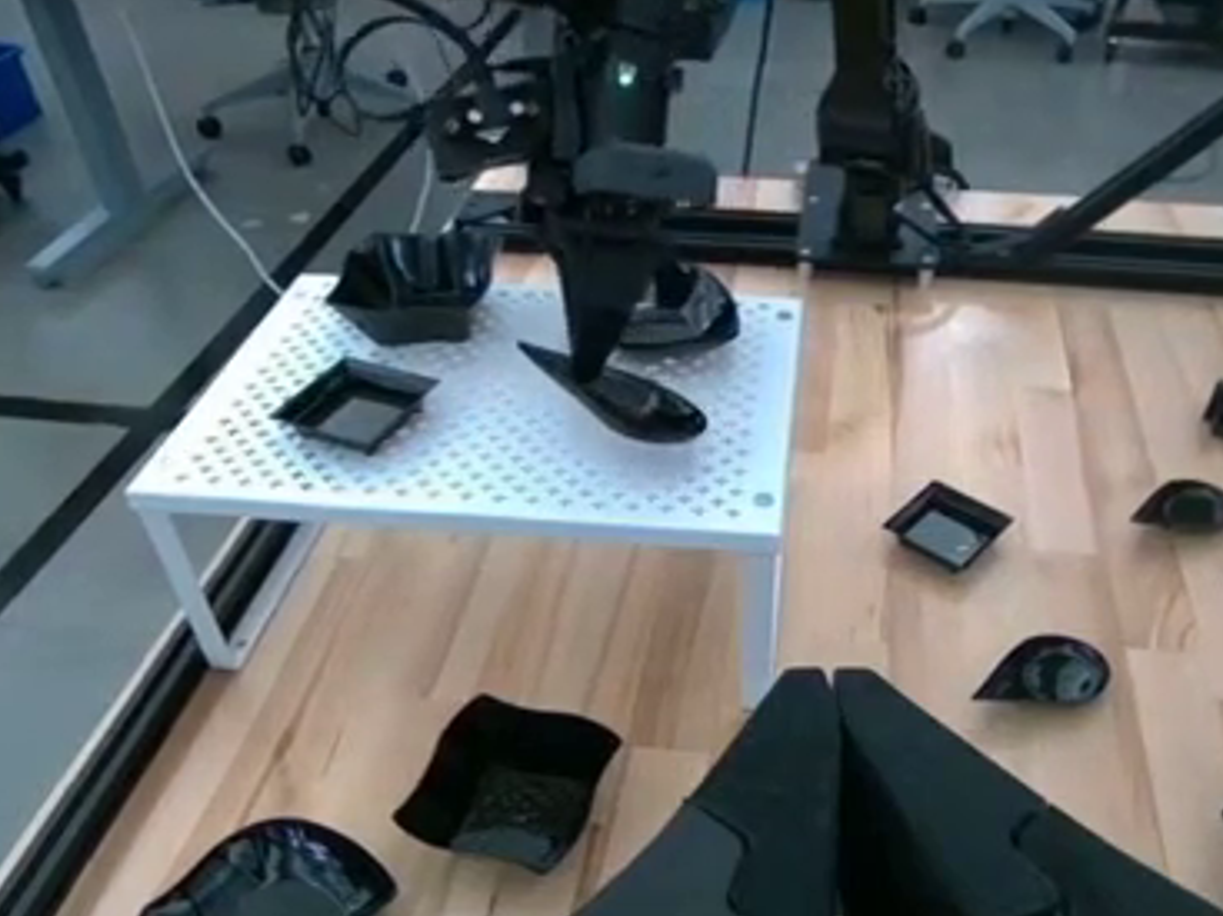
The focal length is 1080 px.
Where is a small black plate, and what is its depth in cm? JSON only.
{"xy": [948, 527], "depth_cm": 70.0}
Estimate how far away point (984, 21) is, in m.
3.917
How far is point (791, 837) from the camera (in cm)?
7.0
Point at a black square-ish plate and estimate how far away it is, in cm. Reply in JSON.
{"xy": [504, 794], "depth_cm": 53.1}
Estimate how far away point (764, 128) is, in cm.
308.1
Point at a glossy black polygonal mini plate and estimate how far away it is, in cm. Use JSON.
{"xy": [288, 877], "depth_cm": 48.6}
